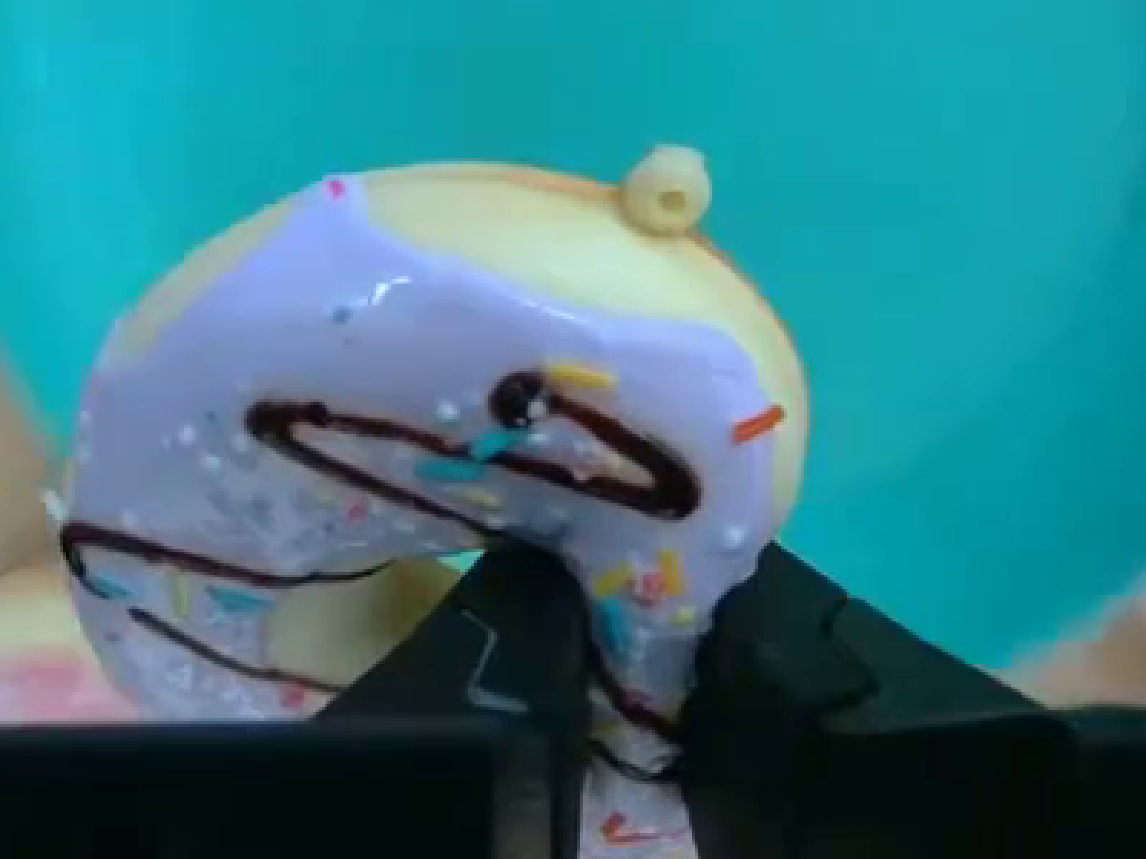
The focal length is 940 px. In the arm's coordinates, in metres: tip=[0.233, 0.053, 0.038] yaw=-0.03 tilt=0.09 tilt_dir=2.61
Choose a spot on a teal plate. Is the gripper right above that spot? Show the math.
Teal plate: at (983, 119)
Going straight down, the gripper lands at: (636, 388)
Offset right in the picture ≈ 0.052 m
Offset up in the picture ≈ 0.045 m
Picture right, in the arm's axes = (cos(yaw), sin(yaw)) = (cos(-0.03), sin(-0.03)) = (1.000, -0.030)
Picture up, in the arm's axes = (-sin(yaw), cos(yaw)) = (0.030, 1.000)
Move = offset right × picture right + offset up × picture up = 0.052 × (1.000, -0.030) + 0.045 × (0.030, 1.000) = (0.053, 0.043) m
New position = tip + move = (0.233, 0.053) + (0.053, 0.043) = (0.286, 0.096) m
Length of the move = √(0.053² + 0.043²) = 0.068 m
Lined up (within 0.02 m)? 0.068 ≥ 0.02, so no
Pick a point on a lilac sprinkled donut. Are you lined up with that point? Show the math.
Lilac sprinkled donut: at (440, 406)
Going straight down, the gripper lands at: (636, 388)
Offset right in the picture ≈ -0.017 m
Offset up in the picture ≈ 0.027 m
Picture right, in the arm's axes = (cos(yaw), sin(yaw)) = (cos(-0.03), sin(-0.03)) = (1.000, -0.030)
Picture up, in the arm's axes = (-sin(yaw), cos(yaw)) = (0.030, 1.000)
Move = offset right × picture right + offset up × picture up = -0.017 × (1.000, -0.030) + 0.027 × (0.030, 1.000) = (-0.016, 0.028) m
New position = tip + move = (0.233, 0.053) + (-0.016, 0.028) = (0.217, 0.081) m
Length of the move = √((-0.016)² + 0.028²) = 0.032 m
Lined up (within 0.02 m)? 0.032 ≥ 0.02, so no
